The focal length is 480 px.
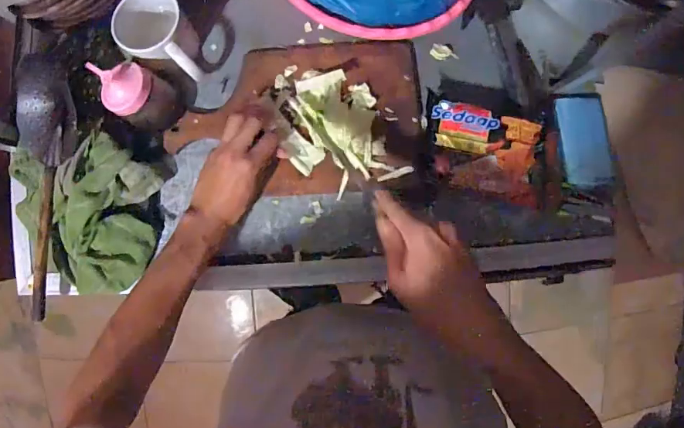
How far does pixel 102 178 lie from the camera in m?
0.480

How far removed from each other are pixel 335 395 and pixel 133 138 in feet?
1.170

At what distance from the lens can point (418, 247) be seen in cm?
39.4

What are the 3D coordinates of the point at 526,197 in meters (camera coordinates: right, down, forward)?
(0.216, -0.020, 0.529)

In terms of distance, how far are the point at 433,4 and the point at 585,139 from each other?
26.8cm

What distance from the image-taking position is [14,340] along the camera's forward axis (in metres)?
1.368

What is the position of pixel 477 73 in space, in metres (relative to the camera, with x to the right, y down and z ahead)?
(0.172, -0.174, 0.565)

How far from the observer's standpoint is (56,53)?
20.06 inches

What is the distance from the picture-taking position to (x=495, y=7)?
56.9 centimetres

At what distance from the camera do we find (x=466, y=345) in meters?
0.390

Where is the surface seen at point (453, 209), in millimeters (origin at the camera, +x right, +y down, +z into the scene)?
(128, -6, 537)

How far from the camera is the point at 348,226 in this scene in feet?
1.841

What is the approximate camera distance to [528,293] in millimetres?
1356

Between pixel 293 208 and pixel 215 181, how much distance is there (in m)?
0.107

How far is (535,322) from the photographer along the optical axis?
1359 mm
